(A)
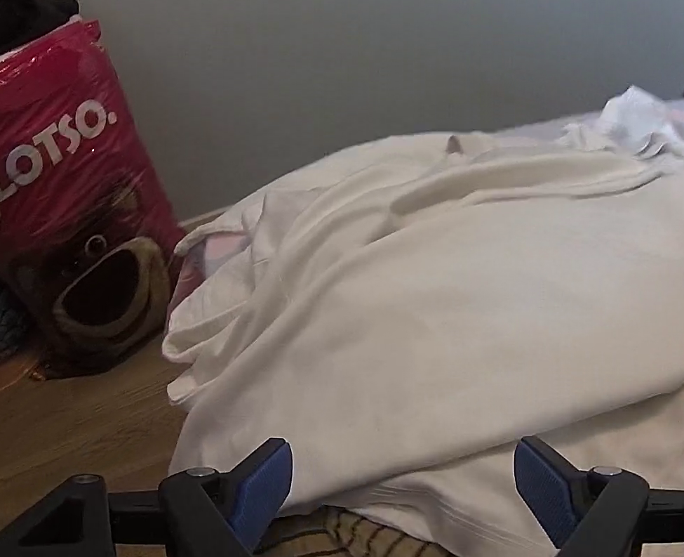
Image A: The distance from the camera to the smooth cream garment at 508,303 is twenty-three centimetres.
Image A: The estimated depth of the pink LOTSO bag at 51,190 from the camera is eighty-two centimetres.
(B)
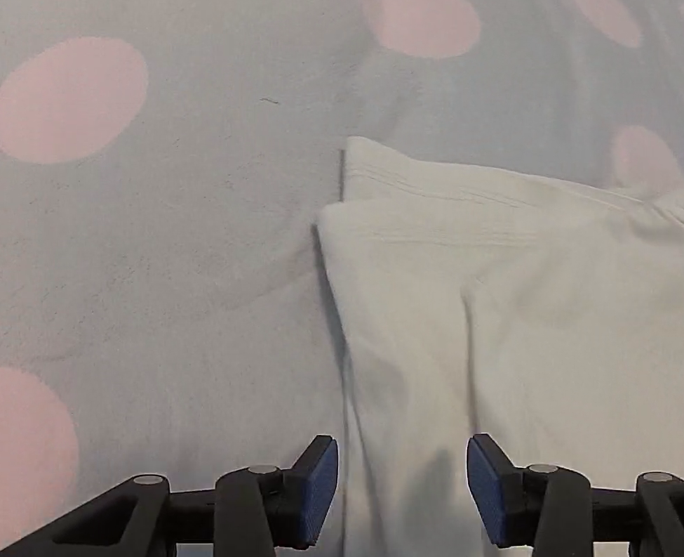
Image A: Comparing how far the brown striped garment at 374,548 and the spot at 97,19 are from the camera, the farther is the spot at 97,19.
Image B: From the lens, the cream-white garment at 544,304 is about twenty-three centimetres away.
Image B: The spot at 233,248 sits twenty centimetres from the camera.
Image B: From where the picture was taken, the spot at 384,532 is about eighteen centimetres away.
